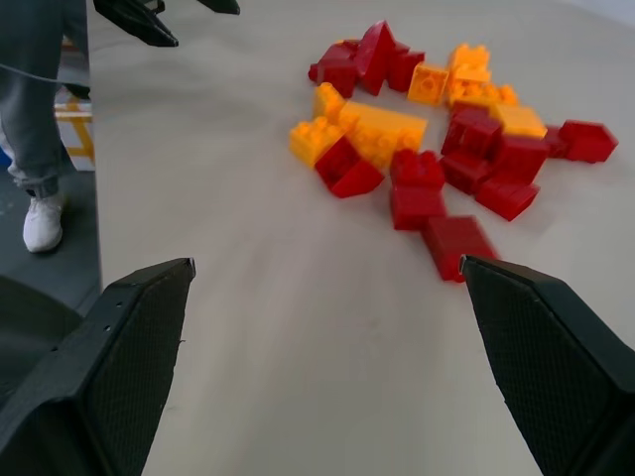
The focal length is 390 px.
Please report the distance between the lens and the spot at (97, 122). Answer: Around 316mm
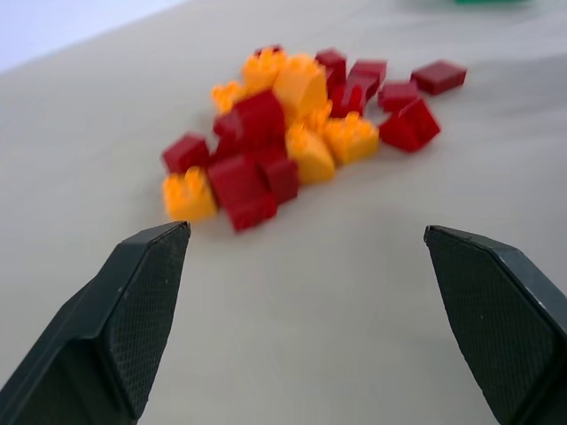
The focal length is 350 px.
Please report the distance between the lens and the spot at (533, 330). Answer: Around 60mm
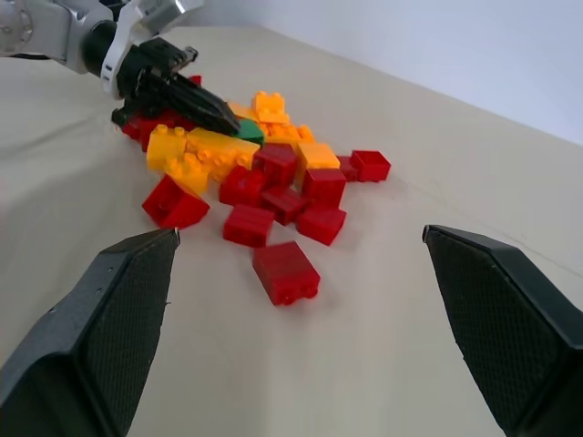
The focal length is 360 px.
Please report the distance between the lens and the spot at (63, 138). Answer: Around 334mm
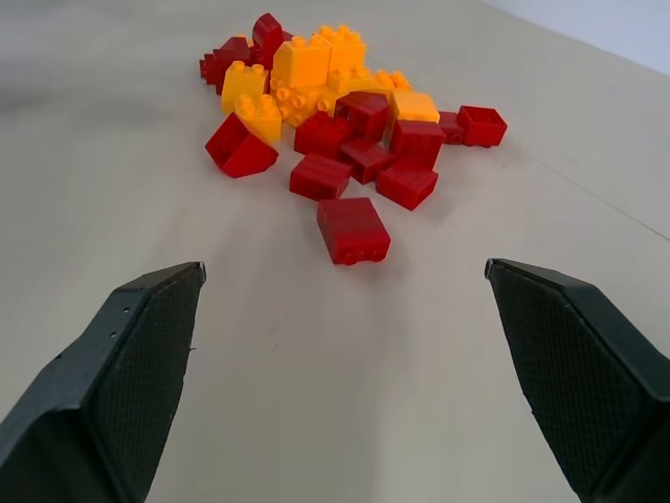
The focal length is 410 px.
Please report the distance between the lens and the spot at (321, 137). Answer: Around 284mm
